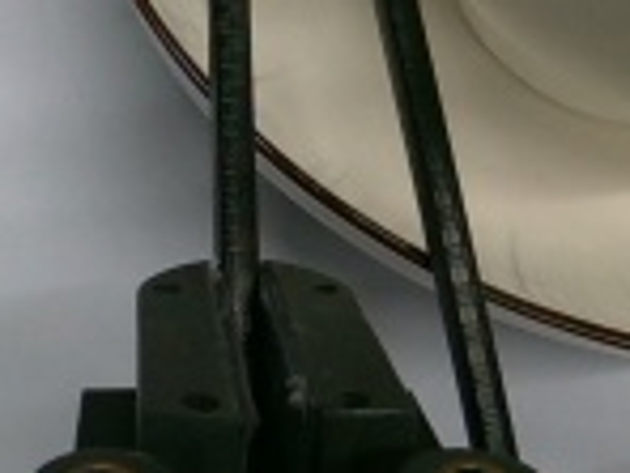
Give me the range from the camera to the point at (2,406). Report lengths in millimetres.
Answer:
119
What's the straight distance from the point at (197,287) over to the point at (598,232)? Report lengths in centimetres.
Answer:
8.1
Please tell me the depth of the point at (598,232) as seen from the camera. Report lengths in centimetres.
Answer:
15.7
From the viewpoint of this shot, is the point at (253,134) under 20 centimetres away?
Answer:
Yes.
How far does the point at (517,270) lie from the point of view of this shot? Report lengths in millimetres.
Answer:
145
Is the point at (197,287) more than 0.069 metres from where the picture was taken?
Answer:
Yes.
